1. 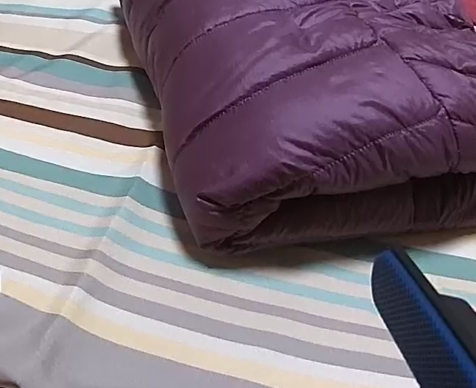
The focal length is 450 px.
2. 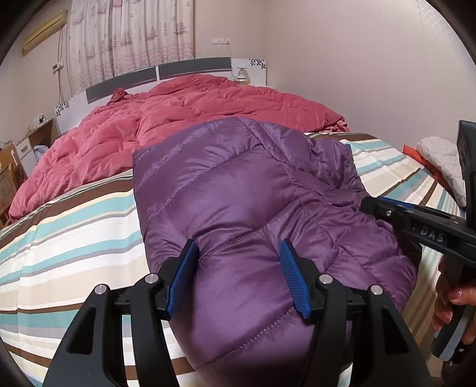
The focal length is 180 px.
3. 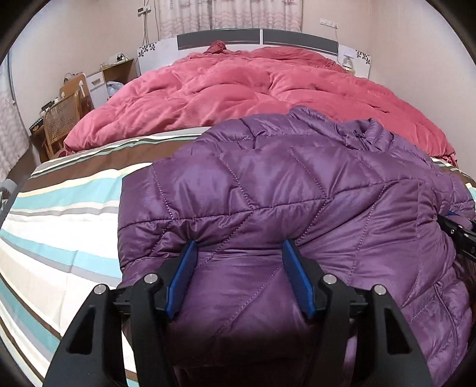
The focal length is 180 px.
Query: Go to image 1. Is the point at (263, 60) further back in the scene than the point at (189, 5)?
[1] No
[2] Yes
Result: 1
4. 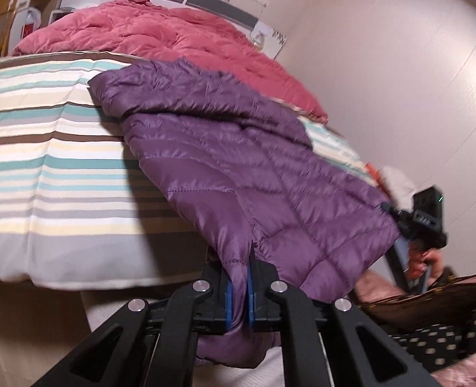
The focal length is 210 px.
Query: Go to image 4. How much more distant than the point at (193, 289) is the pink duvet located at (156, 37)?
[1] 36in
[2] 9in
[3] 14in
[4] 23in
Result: 4
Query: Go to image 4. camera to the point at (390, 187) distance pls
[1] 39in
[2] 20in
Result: 1
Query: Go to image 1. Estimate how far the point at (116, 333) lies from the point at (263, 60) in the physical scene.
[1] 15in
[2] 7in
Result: 2
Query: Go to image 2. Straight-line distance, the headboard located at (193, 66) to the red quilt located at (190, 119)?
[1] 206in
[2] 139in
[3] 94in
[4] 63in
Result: 4
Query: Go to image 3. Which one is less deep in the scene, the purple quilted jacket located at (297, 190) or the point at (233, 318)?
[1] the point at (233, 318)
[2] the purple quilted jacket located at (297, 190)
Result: 1
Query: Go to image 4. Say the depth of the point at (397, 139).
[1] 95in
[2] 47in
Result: 2
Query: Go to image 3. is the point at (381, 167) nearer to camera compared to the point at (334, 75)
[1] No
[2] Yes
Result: 2
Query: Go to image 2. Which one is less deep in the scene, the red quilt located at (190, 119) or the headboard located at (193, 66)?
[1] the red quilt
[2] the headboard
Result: 1
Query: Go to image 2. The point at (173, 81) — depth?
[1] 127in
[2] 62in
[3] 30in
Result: 2
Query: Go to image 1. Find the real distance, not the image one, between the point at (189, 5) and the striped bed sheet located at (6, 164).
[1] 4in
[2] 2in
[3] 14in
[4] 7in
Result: 4
